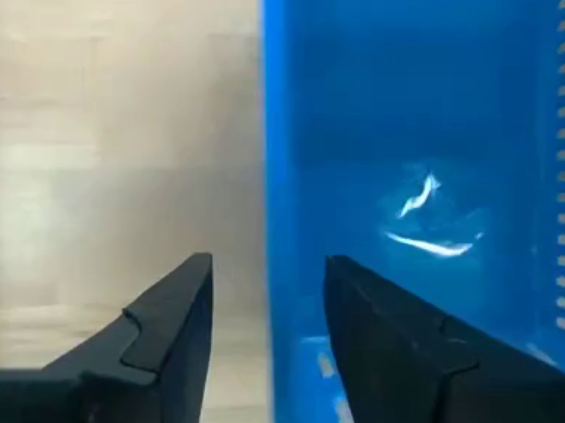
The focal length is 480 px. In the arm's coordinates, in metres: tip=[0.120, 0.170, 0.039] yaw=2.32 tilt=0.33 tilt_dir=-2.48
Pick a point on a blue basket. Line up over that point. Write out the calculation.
Blue basket: at (484, 146)
Where the gripper would land: (258, 245)
Gap right in the image ≈ 0.079 m
Gap up in the image ≈ 0.035 m
Image right, in the arm's axes = (cos(yaw), sin(yaw)) = (cos(2.32), sin(2.32)) = (-0.681, 0.732)
Image up, in the arm's axes = (-sin(yaw), cos(yaw)) = (-0.732, -0.681)
Move = gap right · image right + gap up · image up = 0.079 · (-0.681, 0.732) + 0.035 · (-0.732, -0.681) = (-0.079, 0.034) m
Target = tip + move = (0.120, 0.170) + (-0.079, 0.034) = (0.041, 0.204) m
Length of the move = √((-0.079)² + 0.034²) = 0.086 m
Lined up before the move (within 0.02 m)? 0.086 ≥ 0.02, so no
